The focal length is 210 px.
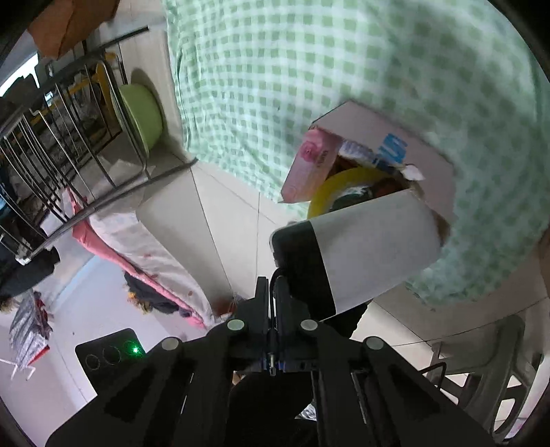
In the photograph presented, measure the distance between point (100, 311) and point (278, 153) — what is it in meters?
2.922

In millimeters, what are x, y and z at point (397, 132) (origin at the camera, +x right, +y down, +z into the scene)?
(129, -101, 170)

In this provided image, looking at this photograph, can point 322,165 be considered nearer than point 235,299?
Yes

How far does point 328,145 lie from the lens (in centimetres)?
17.6

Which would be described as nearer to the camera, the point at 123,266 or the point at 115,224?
the point at 115,224

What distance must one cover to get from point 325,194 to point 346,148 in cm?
5.3

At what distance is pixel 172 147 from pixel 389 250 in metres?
0.769

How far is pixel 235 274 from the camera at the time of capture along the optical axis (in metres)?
1.310

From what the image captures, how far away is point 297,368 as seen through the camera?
6.8 centimetres

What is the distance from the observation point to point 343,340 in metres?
0.071

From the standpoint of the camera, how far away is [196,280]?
121.5 centimetres

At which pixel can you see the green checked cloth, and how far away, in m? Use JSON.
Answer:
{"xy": [309, 52], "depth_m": 0.180}

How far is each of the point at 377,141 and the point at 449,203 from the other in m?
0.083

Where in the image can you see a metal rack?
[52, 120]

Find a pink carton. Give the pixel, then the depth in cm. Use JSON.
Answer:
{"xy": [313, 165], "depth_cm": 18.2}

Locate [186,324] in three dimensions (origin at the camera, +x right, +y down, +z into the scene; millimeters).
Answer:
(-932, 1028, 2061)

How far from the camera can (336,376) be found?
52 millimetres

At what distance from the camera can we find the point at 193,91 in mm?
350

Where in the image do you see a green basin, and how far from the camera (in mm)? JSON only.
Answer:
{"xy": [141, 107], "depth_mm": 494}

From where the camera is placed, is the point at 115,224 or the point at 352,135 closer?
the point at 352,135

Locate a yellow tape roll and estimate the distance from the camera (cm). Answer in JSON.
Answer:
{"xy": [344, 179], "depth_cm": 18.2}

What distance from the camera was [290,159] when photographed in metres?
0.341

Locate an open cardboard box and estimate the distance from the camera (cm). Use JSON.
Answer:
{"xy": [388, 127], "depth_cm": 17.2}
